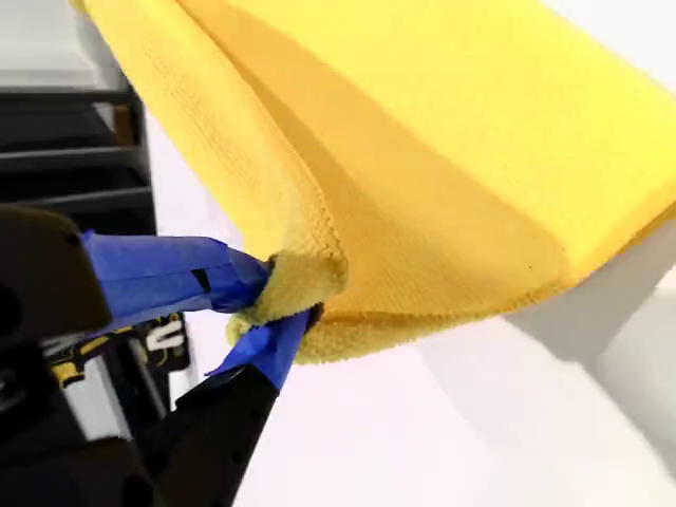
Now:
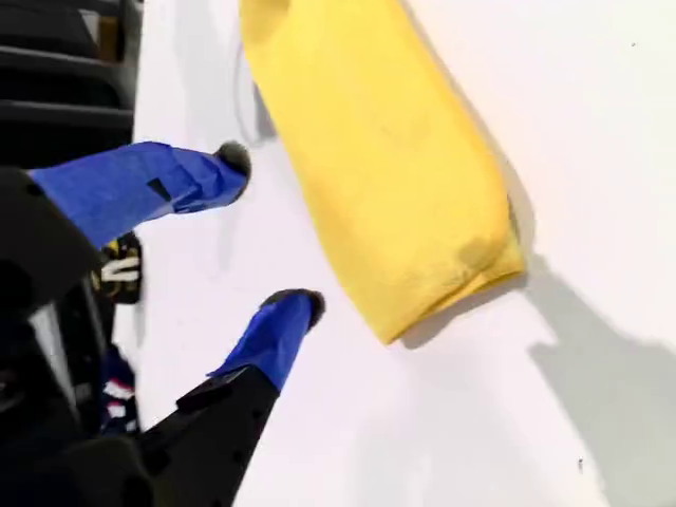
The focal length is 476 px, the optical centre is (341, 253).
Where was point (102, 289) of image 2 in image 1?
[152, 360]
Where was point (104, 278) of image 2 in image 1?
[149, 347]
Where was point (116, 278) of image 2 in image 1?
[162, 345]
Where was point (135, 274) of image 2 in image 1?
[180, 339]
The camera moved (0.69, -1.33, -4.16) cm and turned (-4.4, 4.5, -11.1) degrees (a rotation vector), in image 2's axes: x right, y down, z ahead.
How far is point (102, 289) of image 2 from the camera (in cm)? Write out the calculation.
In image 1: (152, 360)
Lens distortion: small
Corrected for the turn = (152, 360) rotated by (4.4, -4.5, 11.1) degrees = (96, 283)
Disparity in x = 96 - 102 = -6 px, too small to triangulate
Depth ~ 85.7 cm
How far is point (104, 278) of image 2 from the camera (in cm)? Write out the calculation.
In image 1: (149, 347)
Lens distortion: small
Corrected for the turn = (149, 347) rotated by (4.4, -4.5, 11.1) degrees = (95, 269)
Disparity in x = 95 - 104 = -9 px, too small to triangulate
Depth ~ 84.8 cm
